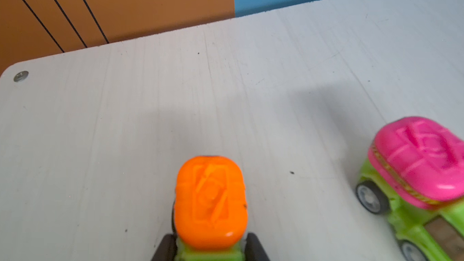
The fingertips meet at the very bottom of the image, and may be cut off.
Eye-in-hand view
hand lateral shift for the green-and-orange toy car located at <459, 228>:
0.077m right
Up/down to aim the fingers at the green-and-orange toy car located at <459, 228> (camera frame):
up
